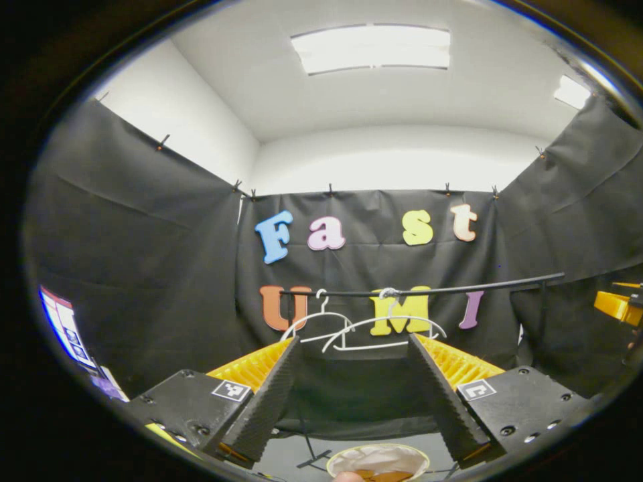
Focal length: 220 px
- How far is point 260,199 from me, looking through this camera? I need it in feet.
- 4.6 feet
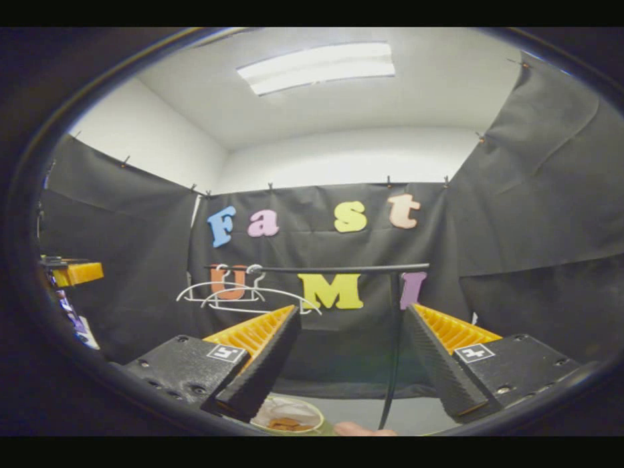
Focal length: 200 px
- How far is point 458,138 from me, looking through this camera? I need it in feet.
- 4.4 feet
